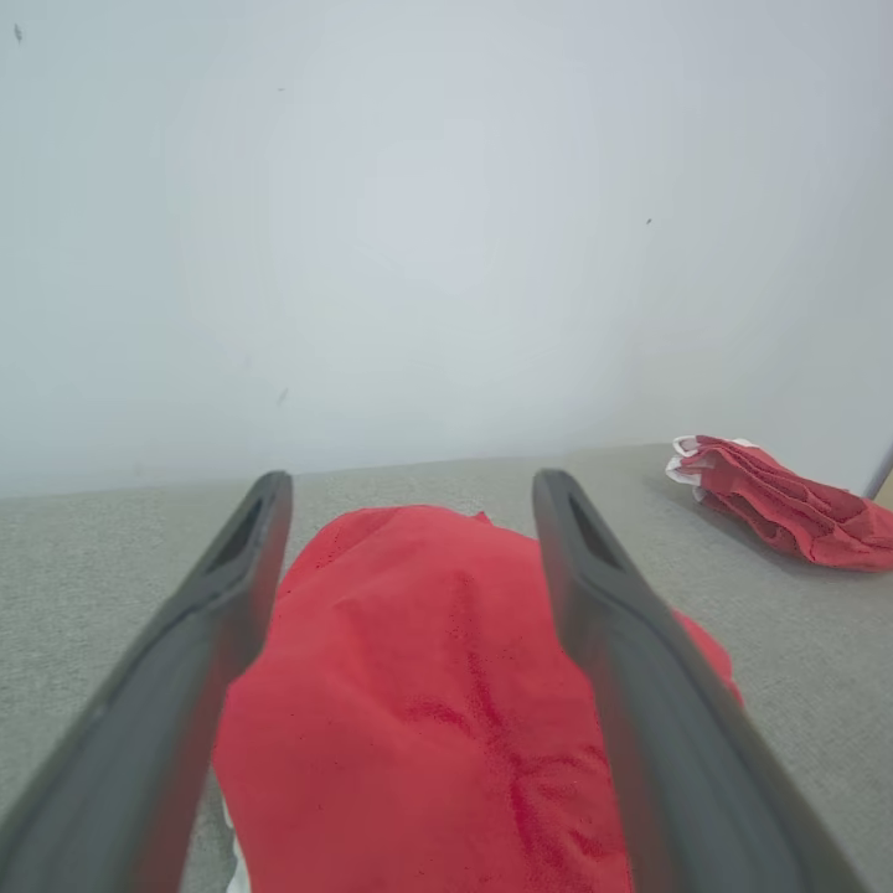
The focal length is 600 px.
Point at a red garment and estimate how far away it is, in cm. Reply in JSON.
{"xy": [826, 525], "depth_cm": 39.4}
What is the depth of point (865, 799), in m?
0.254
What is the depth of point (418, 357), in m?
0.594
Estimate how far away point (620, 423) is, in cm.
78.3
